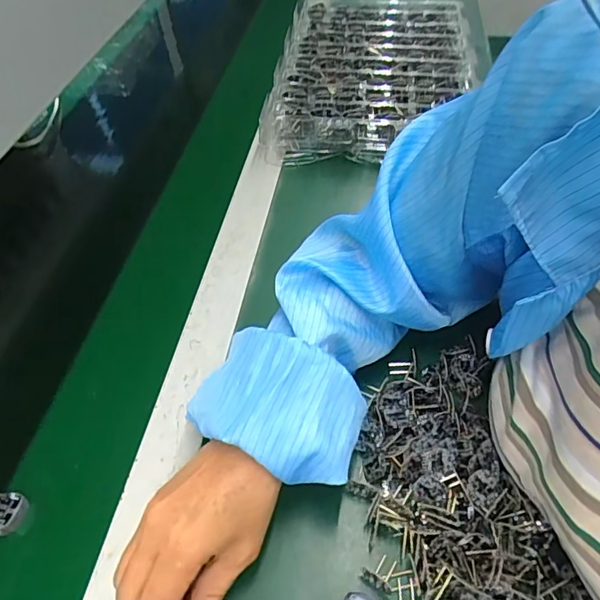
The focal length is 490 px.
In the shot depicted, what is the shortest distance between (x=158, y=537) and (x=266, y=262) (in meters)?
0.290

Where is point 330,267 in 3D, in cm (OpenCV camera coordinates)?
(2.5, -2.6, 39.6)

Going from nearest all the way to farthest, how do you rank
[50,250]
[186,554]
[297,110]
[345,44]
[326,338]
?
1. [186,554]
2. [326,338]
3. [297,110]
4. [345,44]
5. [50,250]

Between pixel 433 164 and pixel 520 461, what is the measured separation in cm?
20.4

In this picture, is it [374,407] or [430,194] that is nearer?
[430,194]

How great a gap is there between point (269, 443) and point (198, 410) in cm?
6.8

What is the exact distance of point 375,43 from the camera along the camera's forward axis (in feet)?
2.383

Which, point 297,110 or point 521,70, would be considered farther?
point 297,110

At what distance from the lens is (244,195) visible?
582 millimetres

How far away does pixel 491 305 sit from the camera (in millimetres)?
460

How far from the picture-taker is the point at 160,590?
0.937 feet

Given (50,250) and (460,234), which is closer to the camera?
(460,234)

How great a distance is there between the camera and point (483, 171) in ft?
0.915

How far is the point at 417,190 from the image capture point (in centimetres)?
34.3

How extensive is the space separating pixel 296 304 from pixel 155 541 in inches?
7.35

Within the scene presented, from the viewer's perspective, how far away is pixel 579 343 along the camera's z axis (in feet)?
0.881

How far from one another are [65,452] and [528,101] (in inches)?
16.20

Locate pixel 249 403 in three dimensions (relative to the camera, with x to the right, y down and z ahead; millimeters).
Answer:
(-33, 67, 323)

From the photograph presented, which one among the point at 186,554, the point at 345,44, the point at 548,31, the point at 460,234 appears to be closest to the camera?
the point at 548,31

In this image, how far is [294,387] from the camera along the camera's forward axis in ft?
1.057

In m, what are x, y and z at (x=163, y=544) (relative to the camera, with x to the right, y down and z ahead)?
(-0.077, 0.138, 0.285)

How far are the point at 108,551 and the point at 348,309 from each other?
0.244 m

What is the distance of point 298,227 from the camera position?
1.819 ft
